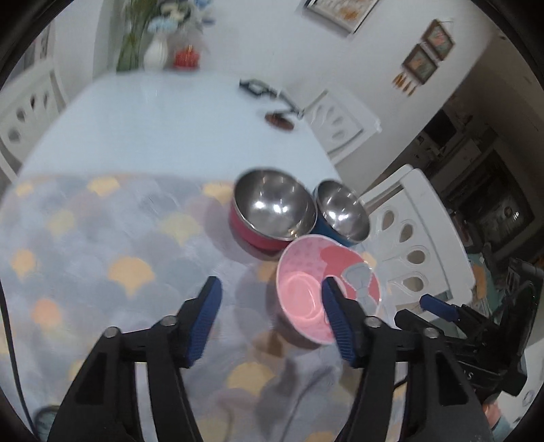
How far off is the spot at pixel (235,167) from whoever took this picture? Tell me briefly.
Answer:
It's roughly 37.9 cm from the lens.
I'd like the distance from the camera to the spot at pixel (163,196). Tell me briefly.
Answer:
Maybe 27.4 cm.
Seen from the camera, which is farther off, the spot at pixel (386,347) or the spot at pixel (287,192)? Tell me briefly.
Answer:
That's the spot at pixel (287,192).
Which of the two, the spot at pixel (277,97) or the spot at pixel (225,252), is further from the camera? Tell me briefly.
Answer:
The farther one is the spot at pixel (277,97).
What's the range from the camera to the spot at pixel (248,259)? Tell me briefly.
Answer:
Roughly 27.8 cm from the viewpoint.
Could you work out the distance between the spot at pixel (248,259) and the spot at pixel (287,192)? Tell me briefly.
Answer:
About 11.2 cm, straight-line.
